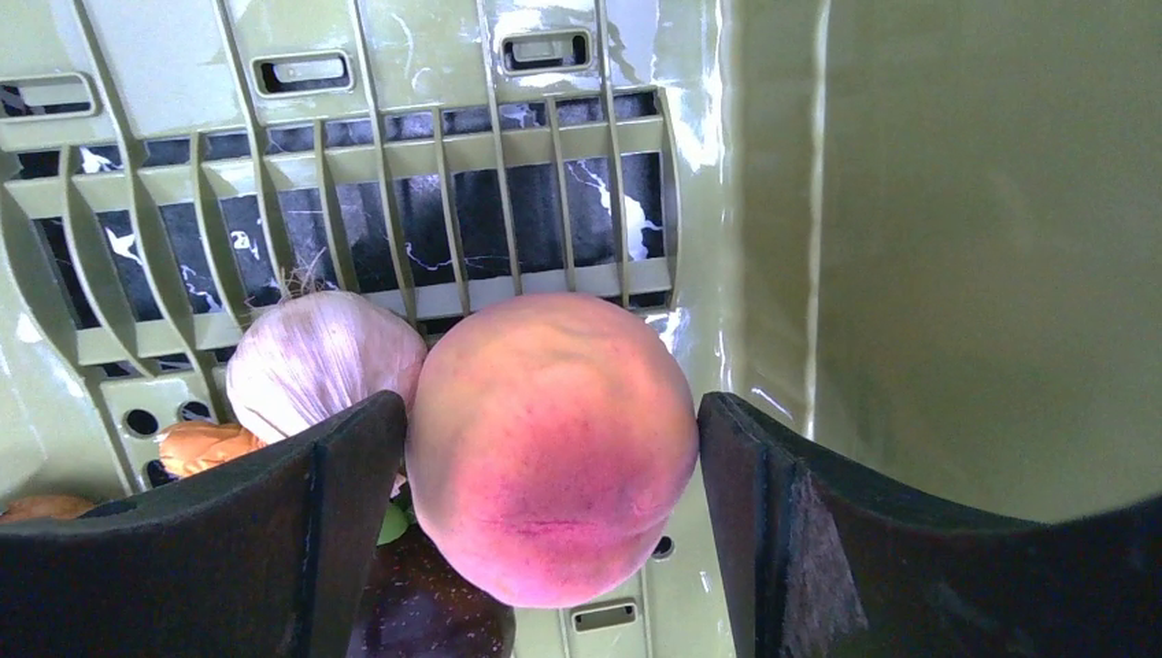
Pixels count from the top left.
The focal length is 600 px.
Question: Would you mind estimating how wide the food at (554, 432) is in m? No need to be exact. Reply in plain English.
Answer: Edge to edge, the food at (554, 432) spans 0.06 metres.

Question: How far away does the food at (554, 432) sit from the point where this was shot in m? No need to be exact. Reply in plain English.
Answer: The food at (554, 432) lies at roughly 0.12 metres from the camera.

